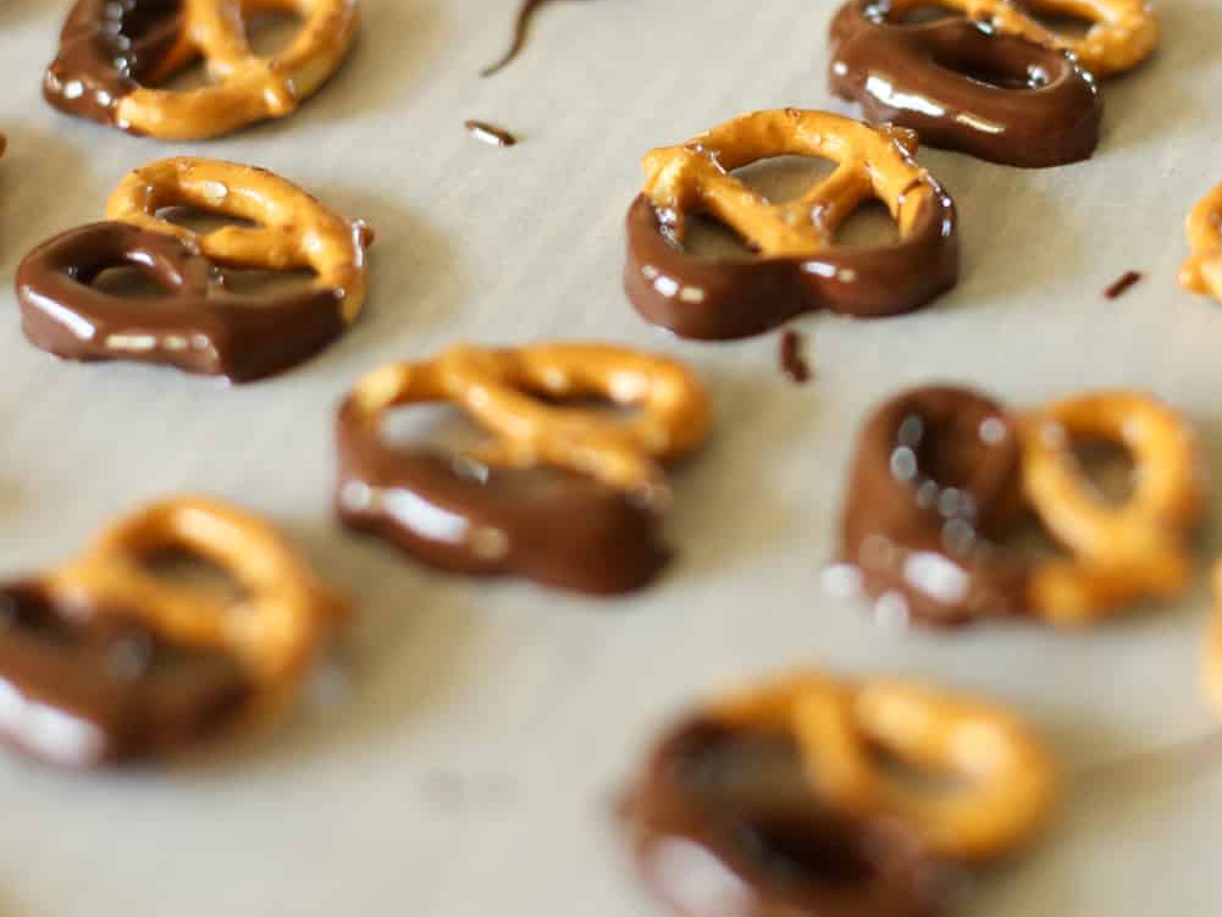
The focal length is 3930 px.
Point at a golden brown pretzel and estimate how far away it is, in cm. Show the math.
Position in the image: (556, 405)
Edges: (355, 384), (708, 424)
Span in pixels = √((708 − 355)² + (424 − 384)²) = 355 px
Real span ≈ 4.4 cm
Depth = focal length × real span / span in pixels = 3930 × 4.4 / 355 = 48.7 cm
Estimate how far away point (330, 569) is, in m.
0.468
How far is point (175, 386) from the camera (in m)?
0.498
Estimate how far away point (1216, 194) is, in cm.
51.0
